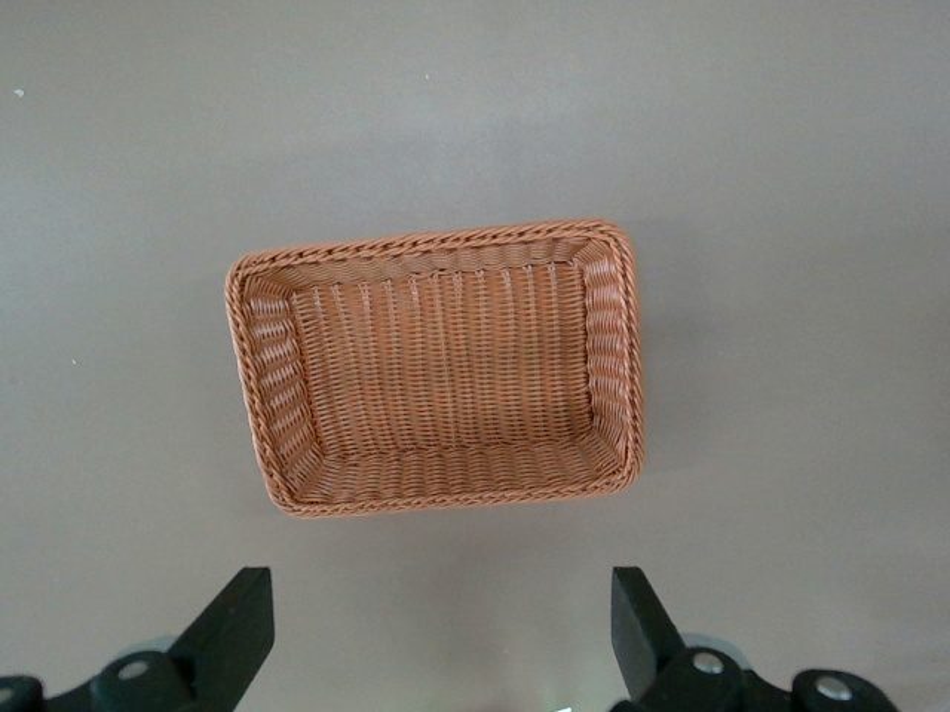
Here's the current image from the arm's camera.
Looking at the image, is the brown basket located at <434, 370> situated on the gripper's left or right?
left
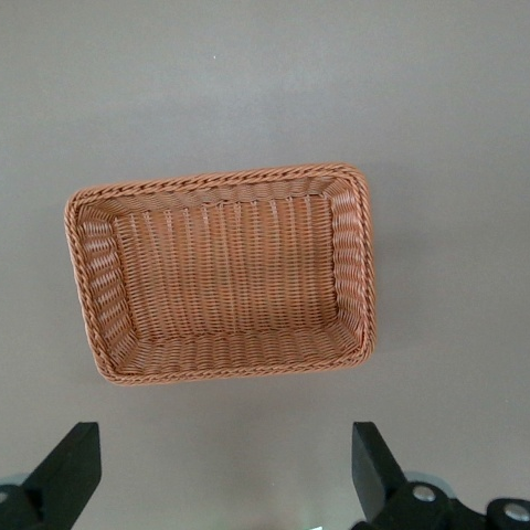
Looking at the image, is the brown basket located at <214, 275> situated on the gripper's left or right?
left
